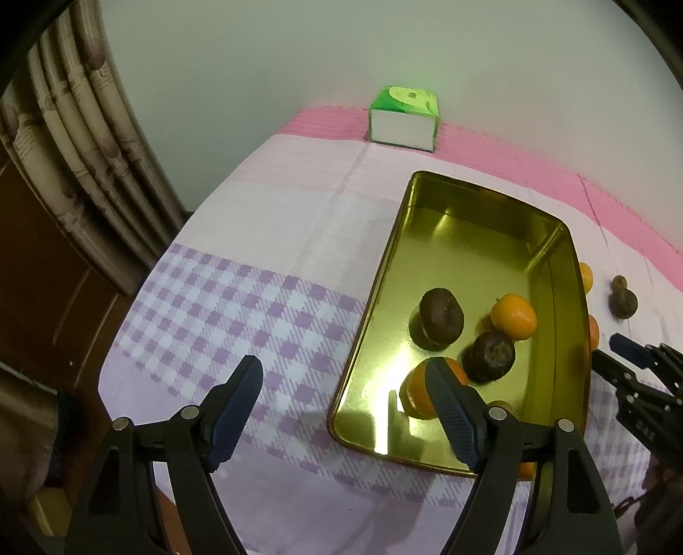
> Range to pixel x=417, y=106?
It's about 0.286 m away.
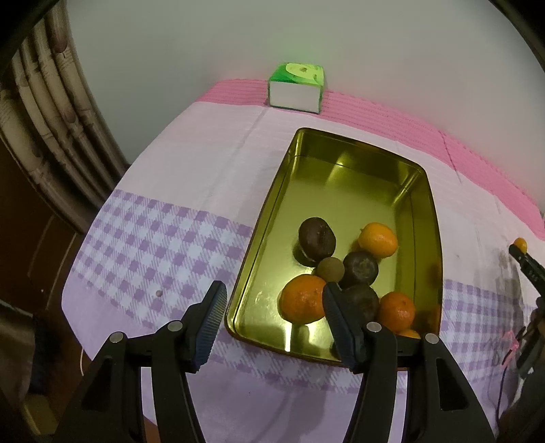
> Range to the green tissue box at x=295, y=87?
It's about 0.297 m away.
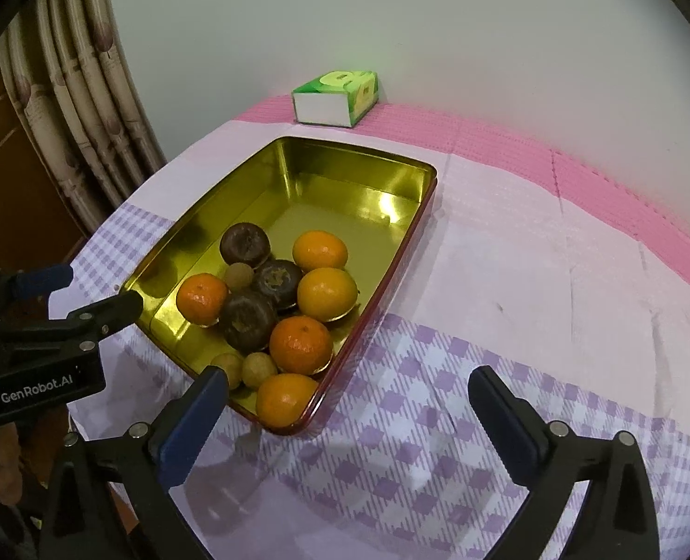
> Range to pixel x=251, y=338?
It's about 0.173 m away.
